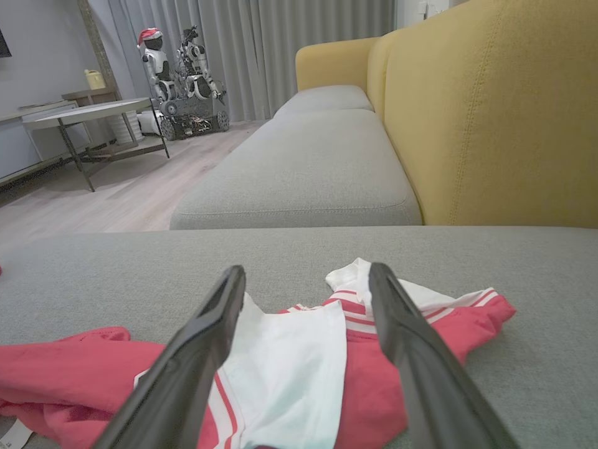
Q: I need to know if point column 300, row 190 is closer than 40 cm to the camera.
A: No
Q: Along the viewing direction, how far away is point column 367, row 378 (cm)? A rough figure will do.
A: Point column 367, row 378 sits about 20 cm away.
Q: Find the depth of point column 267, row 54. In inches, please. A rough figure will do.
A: 136 in from the camera.
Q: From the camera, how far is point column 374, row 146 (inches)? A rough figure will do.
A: 36 in or so.
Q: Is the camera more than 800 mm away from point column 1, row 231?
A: Yes
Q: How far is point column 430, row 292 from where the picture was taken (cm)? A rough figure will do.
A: Somewhere near 29 cm.
